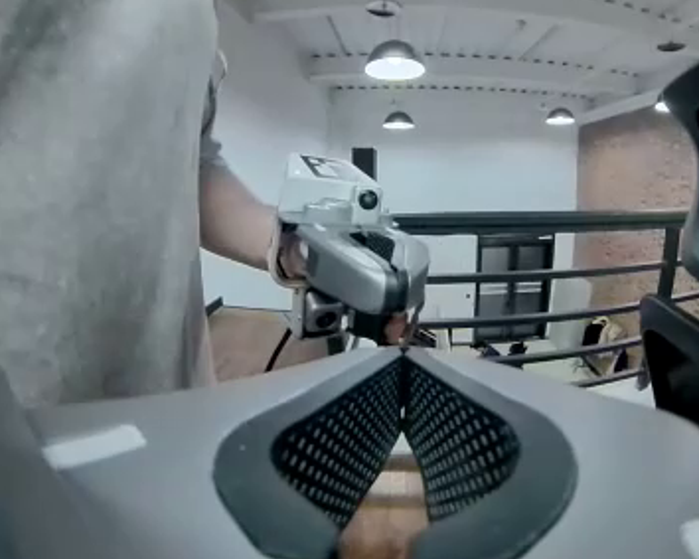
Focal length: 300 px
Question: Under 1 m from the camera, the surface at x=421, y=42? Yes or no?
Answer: No.

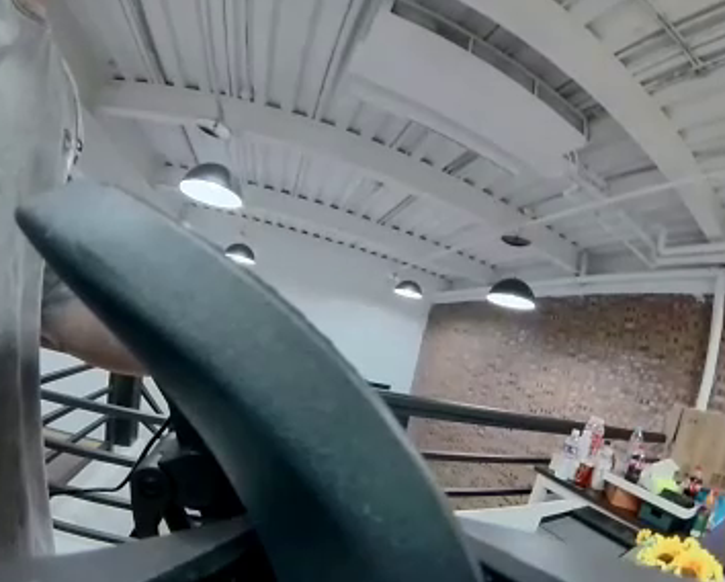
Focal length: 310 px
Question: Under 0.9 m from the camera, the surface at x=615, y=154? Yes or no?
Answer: No.

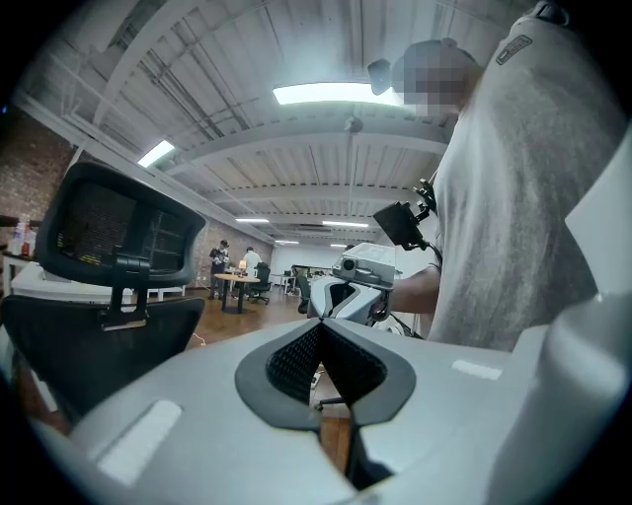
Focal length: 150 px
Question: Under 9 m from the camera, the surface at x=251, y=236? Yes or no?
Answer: Yes.

